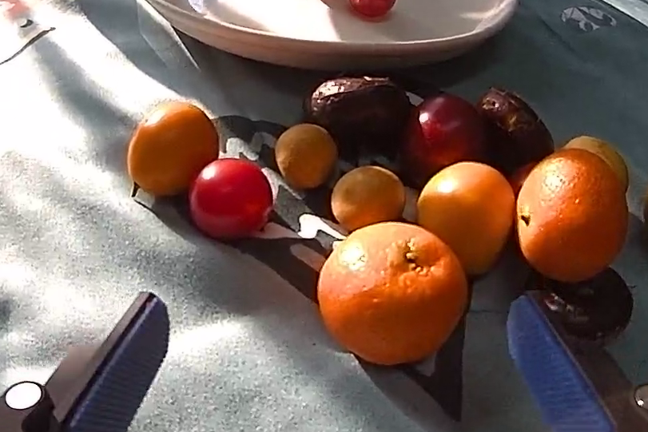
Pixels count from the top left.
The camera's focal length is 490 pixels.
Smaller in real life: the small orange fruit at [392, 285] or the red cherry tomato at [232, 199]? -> red cherry tomato
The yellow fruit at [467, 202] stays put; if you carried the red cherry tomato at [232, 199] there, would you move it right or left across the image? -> right
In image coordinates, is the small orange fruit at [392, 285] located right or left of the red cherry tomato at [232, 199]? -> right
